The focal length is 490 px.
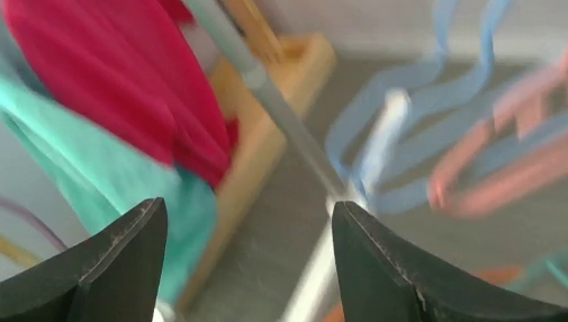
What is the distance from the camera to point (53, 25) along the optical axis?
49.0 cm

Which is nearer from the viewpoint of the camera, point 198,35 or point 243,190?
point 243,190

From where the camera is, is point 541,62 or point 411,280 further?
point 541,62

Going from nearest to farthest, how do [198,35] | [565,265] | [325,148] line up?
[565,265], [325,148], [198,35]

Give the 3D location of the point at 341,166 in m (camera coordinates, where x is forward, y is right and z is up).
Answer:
(0.687, 0.079, -0.007)

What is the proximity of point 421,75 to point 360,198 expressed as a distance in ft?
0.731

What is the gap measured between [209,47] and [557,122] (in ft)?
2.022

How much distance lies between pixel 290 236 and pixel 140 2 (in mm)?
403

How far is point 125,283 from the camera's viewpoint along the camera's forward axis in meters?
0.101

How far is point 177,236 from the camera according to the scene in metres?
0.626

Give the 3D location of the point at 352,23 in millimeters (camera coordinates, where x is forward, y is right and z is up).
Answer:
(814, 113, 230)

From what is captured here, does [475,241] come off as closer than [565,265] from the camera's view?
No

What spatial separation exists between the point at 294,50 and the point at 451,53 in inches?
10.76

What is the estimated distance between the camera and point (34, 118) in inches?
13.97

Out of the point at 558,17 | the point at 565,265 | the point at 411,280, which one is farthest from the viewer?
the point at 558,17

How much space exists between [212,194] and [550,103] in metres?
0.444

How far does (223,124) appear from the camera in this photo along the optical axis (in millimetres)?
784

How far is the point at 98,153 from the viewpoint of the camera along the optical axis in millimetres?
384

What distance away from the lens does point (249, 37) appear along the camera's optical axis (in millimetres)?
873

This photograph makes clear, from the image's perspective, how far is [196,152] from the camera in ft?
2.145

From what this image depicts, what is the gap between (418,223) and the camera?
0.571 m

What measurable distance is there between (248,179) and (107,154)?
36.0cm

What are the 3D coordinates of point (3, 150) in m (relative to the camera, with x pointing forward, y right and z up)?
(0.710, -0.424, 0.016)
